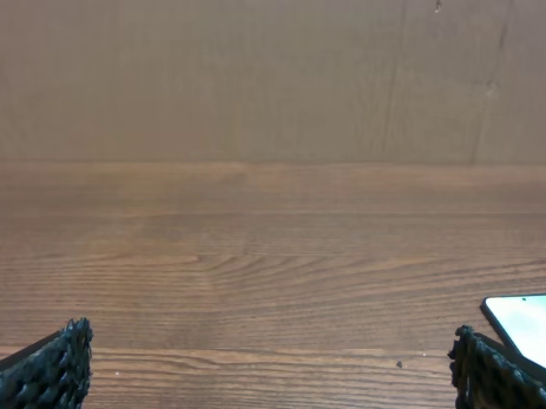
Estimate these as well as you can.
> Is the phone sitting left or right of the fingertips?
Right!
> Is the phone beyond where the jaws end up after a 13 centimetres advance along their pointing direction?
yes
